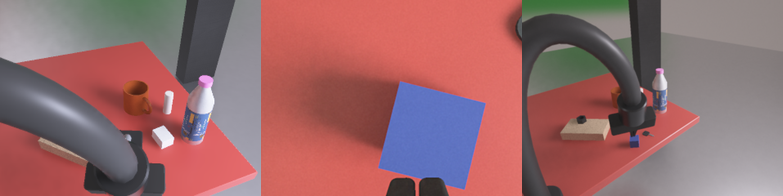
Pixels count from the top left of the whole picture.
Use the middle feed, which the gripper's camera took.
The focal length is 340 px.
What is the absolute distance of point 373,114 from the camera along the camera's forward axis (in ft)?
0.48

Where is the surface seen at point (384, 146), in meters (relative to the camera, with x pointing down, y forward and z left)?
(0.016, 0.115, 0.002)

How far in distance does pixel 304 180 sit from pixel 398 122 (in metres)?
0.06

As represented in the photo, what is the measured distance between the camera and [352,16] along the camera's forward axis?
145 millimetres

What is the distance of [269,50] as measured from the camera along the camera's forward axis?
5.78 inches

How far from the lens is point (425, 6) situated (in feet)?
0.47

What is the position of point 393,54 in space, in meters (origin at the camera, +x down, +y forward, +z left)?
(-0.019, 0.144, -0.001)

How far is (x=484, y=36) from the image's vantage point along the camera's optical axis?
14.2 cm

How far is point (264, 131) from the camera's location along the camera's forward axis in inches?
5.82

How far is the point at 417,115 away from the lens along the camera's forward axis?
0.374ft

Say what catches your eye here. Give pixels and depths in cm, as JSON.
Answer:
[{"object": "cube", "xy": [432, 135], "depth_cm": 11.4}]

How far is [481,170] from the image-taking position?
143 mm
